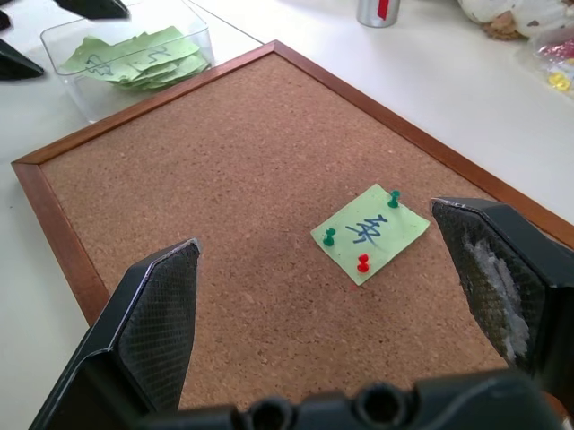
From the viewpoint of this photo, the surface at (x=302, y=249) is 245 millimeters away.
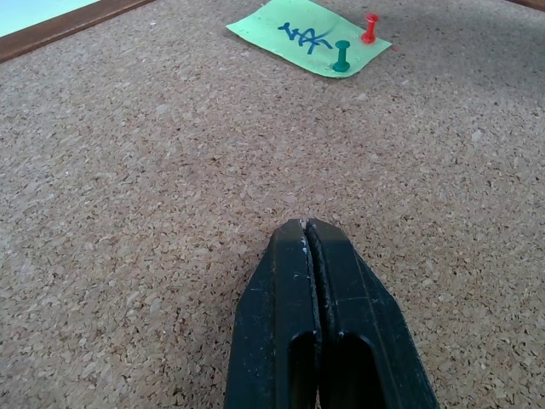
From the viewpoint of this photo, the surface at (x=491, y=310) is 95 millimeters away.
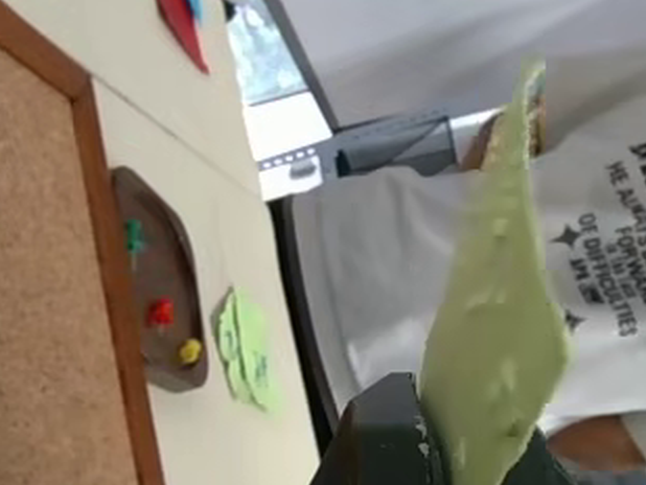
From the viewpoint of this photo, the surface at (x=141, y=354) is 314 millimeters away.
